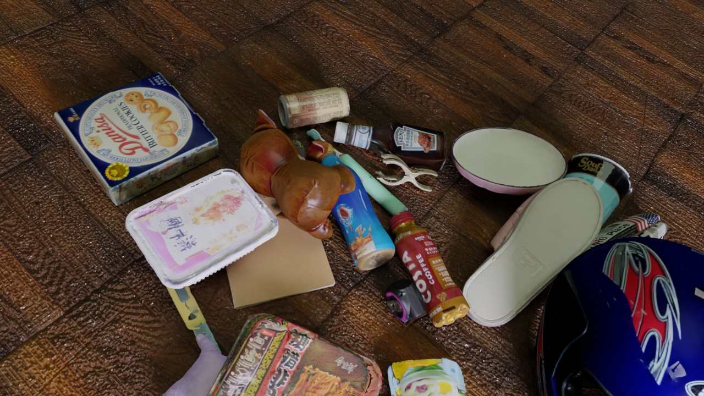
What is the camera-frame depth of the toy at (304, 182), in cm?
75.1
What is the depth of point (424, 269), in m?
0.719
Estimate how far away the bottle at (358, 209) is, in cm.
78.5
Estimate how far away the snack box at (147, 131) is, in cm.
80.4
